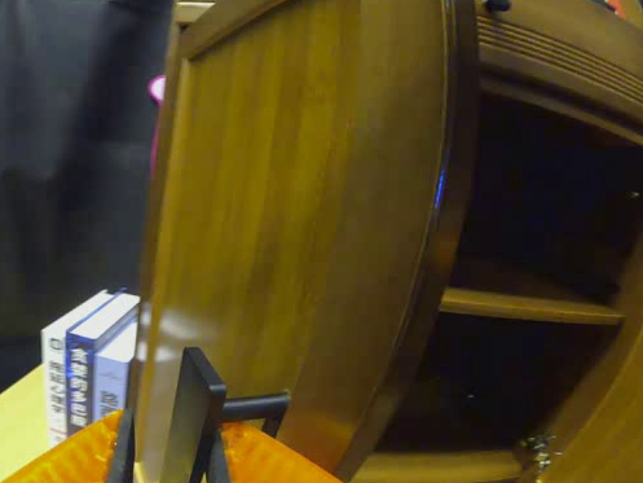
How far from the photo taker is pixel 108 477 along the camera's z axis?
0.080m

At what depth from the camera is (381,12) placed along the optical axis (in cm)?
10.9

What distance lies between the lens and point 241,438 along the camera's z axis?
0.112 m

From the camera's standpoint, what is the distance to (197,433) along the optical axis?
0.359 ft

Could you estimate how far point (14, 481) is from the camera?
2.56 inches

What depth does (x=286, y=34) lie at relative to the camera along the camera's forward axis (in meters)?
0.175

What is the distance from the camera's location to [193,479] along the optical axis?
0.110 meters

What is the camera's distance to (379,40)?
0.112 metres
